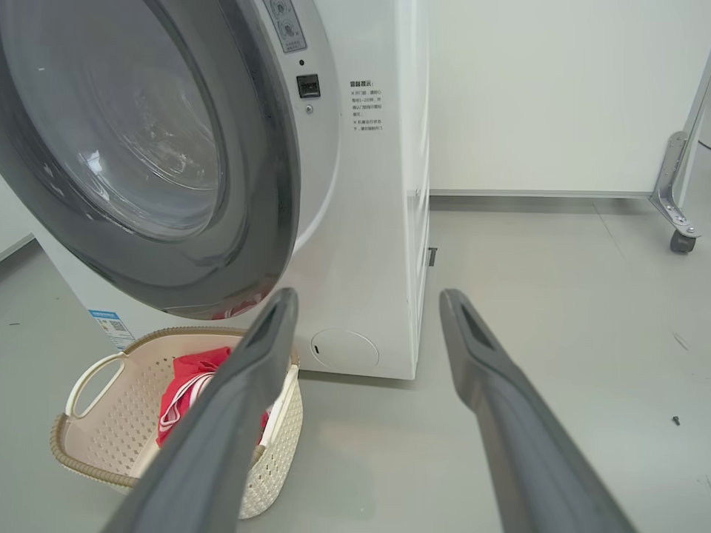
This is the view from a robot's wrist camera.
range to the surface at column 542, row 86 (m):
0.862
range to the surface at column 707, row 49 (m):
0.745
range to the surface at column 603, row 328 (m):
0.693
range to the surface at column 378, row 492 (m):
0.485
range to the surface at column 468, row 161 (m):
1.004
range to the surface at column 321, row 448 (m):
0.549
